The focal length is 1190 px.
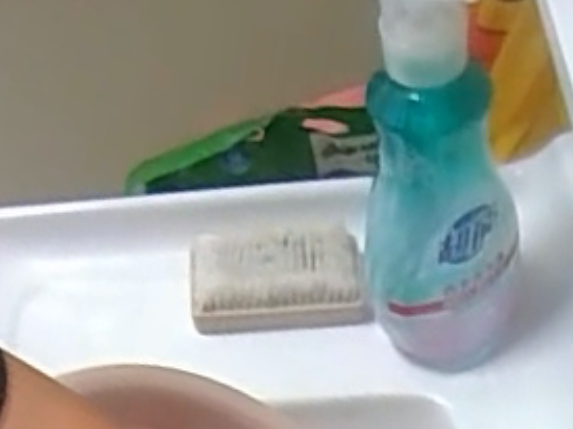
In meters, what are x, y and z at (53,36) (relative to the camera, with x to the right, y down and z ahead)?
(-0.205, -0.157, 1.031)

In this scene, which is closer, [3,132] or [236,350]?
[236,350]

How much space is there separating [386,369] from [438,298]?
0.278 ft

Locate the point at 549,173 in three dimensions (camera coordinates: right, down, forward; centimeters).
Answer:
(17.2, -2.7, 80.1)

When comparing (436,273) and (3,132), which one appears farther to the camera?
(3,132)

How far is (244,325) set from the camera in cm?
79.4

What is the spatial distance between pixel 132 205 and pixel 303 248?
129mm

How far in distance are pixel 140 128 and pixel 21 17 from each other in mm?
143

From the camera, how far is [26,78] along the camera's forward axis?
1.027 m

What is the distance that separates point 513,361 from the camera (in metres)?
0.771

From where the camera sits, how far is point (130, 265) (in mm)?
839

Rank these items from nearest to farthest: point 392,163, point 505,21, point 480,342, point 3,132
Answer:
point 392,163 → point 480,342 → point 505,21 → point 3,132

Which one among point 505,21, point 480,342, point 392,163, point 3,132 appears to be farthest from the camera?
point 3,132

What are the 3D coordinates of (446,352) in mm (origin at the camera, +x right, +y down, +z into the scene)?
(103, 89, 780)

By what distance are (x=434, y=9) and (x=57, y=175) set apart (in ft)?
1.615

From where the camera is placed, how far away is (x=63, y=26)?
103.2 centimetres

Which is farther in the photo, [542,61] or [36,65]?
[36,65]

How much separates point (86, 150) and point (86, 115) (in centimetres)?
3.2

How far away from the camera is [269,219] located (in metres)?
0.823

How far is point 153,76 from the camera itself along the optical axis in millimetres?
1038

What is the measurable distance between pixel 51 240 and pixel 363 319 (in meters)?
0.229

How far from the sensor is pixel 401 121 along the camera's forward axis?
645 mm

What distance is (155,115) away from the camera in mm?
1039
